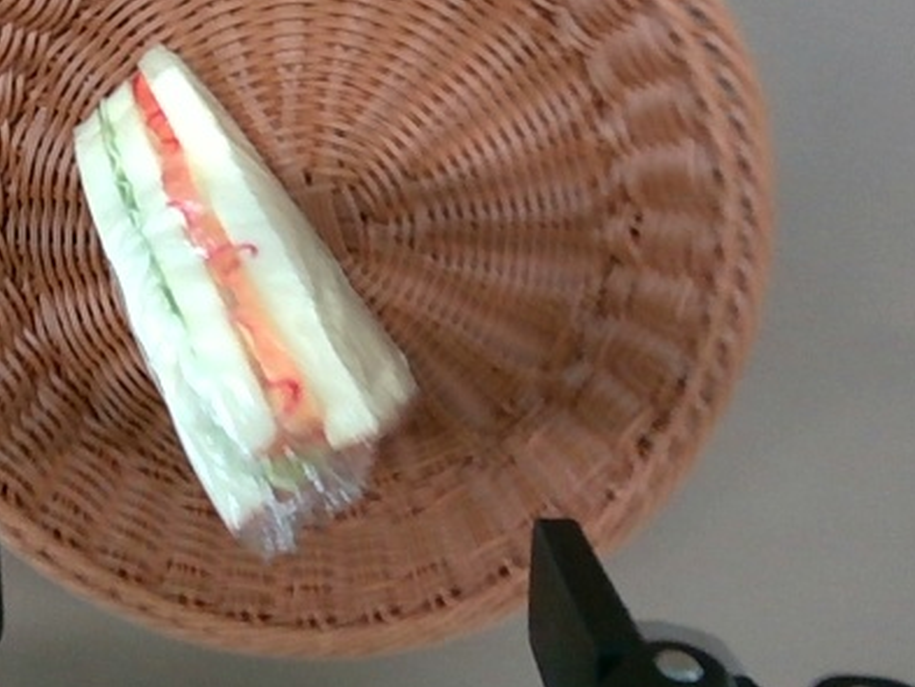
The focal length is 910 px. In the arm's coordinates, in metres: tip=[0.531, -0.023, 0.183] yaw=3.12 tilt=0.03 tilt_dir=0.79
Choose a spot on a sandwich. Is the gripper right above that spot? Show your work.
Sandwich: at (243, 313)
Spot straight below the gripper: (294, 403)
Gap right in the picture ≈ -0.014 m
Gap up in the picture ≈ 0.019 m
Picture right, in the arm's axes = (cos(yaw), sin(yaw)) = (cos(3.12), sin(3.12)) = (-1.000, 0.022)
Picture up, in the arm's axes = (-sin(yaw), cos(yaw)) = (-0.022, -1.000)
Move = gap right × picture right + gap up × picture up = -0.014 × (-1.000, 0.022) + 0.019 × (-0.022, -1.000) = (0.014, -0.019) m
Goal = tip + move = (0.531, -0.023) + (0.014, -0.019) = (0.545, -0.042) m
Distance to move = √(0.014² + (-0.019)²) = 0.024 m
Lined up (within 0.02 m)? 0.024 ≥ 0.02, so no
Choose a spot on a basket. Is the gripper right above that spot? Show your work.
Basket: at (520, 138)
Spot straight below the gripper: (294, 403)
Gap right in the picture ≈ 0.074 m
Gap up in the picture ≈ 0.058 m
Picture right, in the arm's axes = (cos(yaw), sin(yaw)) = (cos(3.12), sin(3.12)) = (-1.000, 0.022)
Picture up, in the arm's axes = (-sin(yaw), cos(yaw)) = (-0.022, -1.000)
Move = gap right × picture right + gap up × picture up = 0.074 × (-1.000, 0.022) + 0.058 × (-0.022, -1.000) = (-0.075, -0.056) m
Goal = tip + move = (0.531, -0.023) + (-0.075, -0.056) = (0.456, -0.079) m
Distance to move = √((-0.075)² + (-0.056)²) = 0.094 m
Lined up (within 0.02 m)? 0.094 ≥ 0.02, so no
